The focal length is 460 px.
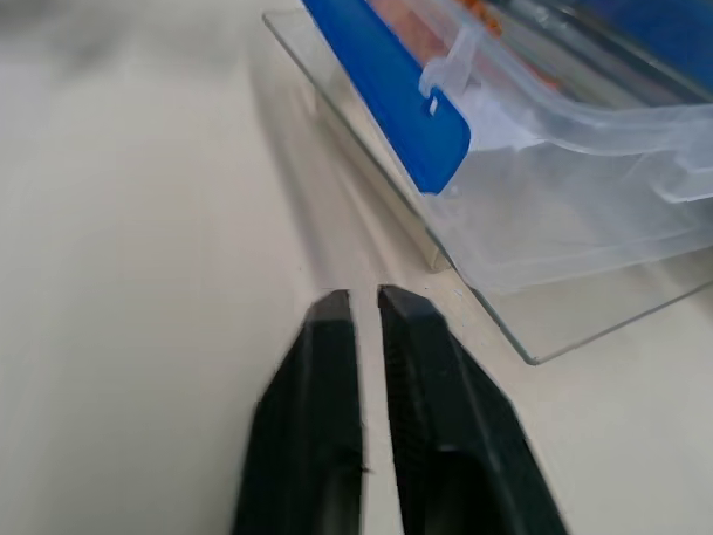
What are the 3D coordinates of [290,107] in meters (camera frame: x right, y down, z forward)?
(-0.041, -0.099, 0.285)

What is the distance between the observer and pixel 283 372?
0.069m

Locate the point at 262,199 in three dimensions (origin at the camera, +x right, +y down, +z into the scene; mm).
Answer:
(-47, -34, 230)

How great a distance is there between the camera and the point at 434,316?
77 mm

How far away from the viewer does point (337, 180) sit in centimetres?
24.3

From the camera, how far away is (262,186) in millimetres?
237

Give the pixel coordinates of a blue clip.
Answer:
(385, 88)

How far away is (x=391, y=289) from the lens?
0.303ft

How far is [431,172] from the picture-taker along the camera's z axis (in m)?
0.132

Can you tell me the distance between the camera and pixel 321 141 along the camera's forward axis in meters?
0.264

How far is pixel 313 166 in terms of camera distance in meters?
0.249
